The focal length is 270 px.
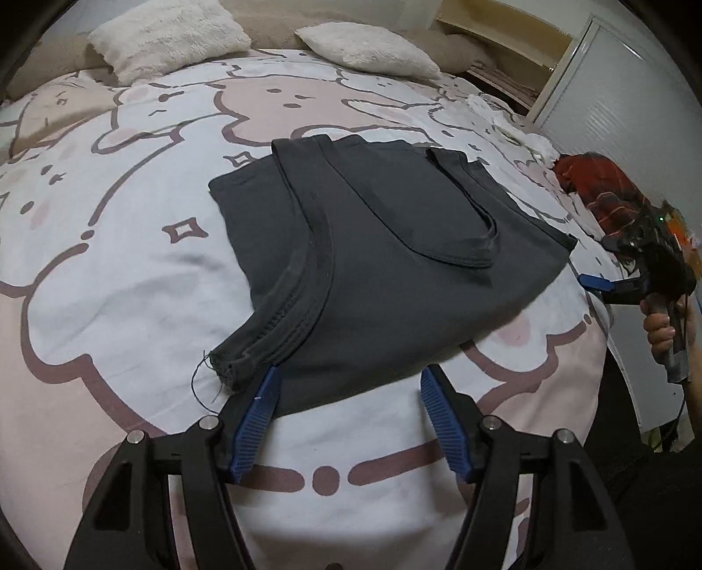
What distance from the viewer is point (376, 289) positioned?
147mm

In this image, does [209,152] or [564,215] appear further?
[564,215]

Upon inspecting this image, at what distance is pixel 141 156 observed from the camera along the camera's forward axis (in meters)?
0.182

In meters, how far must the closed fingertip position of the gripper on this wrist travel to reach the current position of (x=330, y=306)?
0.033

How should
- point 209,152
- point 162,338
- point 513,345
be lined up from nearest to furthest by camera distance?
point 162,338 < point 513,345 < point 209,152

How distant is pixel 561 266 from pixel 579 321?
2.86 inches

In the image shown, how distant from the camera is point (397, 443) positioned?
111 mm

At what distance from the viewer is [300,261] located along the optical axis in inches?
5.55

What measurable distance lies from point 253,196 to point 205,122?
0.585ft

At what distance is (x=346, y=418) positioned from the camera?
0.372ft

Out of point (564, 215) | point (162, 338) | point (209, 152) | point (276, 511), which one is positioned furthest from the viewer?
point (564, 215)

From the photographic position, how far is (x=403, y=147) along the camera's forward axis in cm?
27.4

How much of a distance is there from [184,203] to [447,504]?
246mm

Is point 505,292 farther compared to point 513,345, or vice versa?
point 505,292

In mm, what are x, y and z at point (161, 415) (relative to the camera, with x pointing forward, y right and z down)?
(91, -83, 51)

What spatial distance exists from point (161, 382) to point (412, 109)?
566 mm

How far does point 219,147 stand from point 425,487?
30.4 cm

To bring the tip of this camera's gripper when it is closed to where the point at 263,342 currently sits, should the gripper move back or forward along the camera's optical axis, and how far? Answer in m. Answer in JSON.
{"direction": "back", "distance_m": 0.020}

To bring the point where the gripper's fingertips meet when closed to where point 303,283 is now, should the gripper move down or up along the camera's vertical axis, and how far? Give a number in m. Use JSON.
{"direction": "up", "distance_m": 0.043}

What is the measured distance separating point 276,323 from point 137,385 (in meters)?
0.077

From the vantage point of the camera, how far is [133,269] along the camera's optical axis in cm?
12.3

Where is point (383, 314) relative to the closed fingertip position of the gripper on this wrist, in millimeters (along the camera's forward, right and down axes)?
(8, 18, -27)

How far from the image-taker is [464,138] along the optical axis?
1.320 ft

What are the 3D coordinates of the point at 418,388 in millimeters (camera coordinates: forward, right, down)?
(129, 36, 45)

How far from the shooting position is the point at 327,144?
22.1 centimetres

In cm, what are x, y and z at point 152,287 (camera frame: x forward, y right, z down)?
(12.2, -11.0, -0.7)

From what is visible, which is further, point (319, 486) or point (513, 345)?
point (513, 345)
